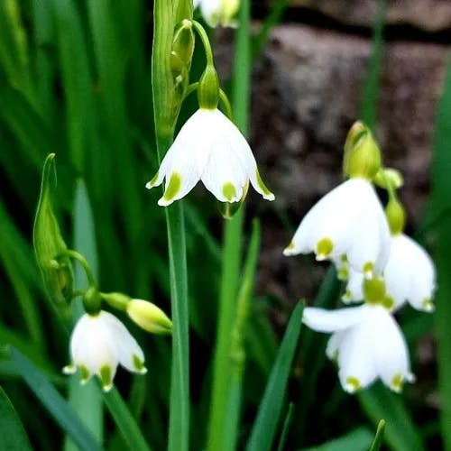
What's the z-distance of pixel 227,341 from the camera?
33.3 centimetres
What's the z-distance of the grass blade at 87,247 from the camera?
34.1 centimetres
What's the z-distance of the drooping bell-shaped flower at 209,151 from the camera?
23.8 centimetres
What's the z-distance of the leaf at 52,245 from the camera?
26.5 centimetres
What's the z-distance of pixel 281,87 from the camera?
45.1 centimetres
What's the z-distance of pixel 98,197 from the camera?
39.9 centimetres
